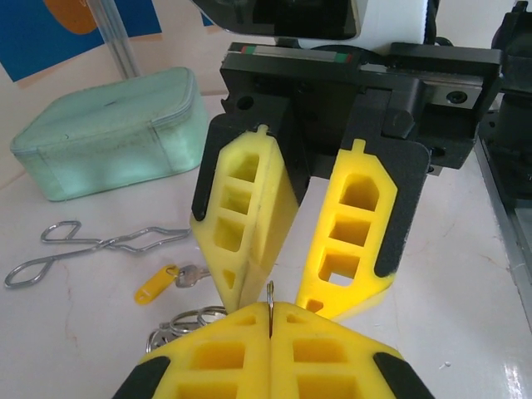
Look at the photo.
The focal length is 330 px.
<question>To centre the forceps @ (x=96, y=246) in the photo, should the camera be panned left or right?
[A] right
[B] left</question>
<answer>B</answer>
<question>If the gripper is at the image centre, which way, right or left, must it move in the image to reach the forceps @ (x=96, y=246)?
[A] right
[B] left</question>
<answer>B</answer>
